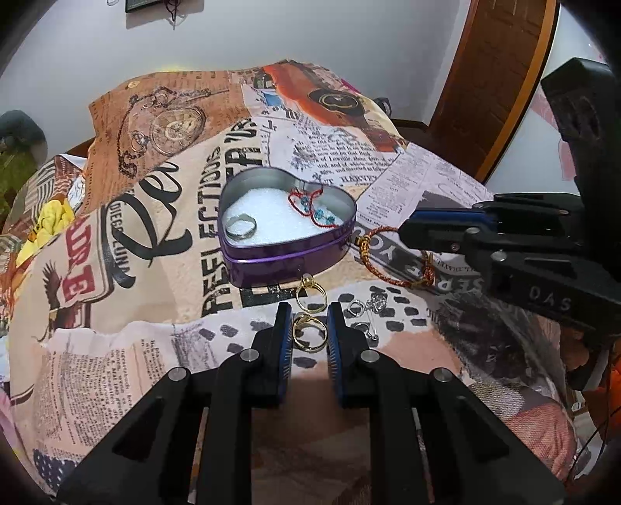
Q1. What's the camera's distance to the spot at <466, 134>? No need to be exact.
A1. ~147 centimeters

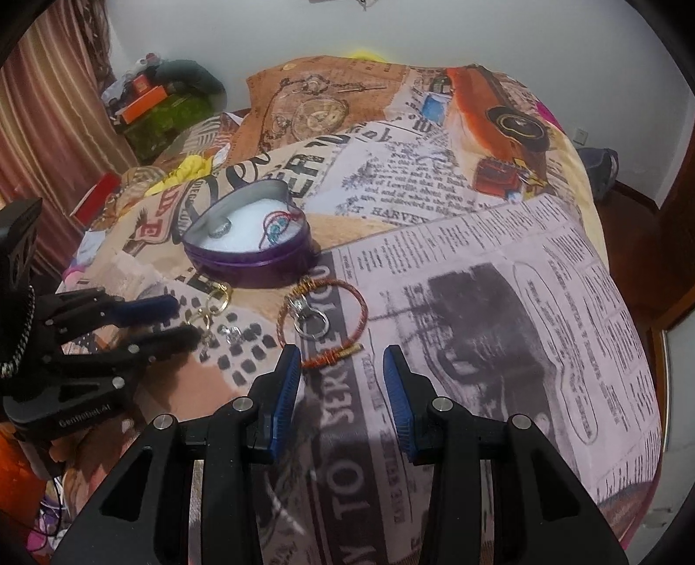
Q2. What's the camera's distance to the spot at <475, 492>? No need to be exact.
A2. ~4 centimeters

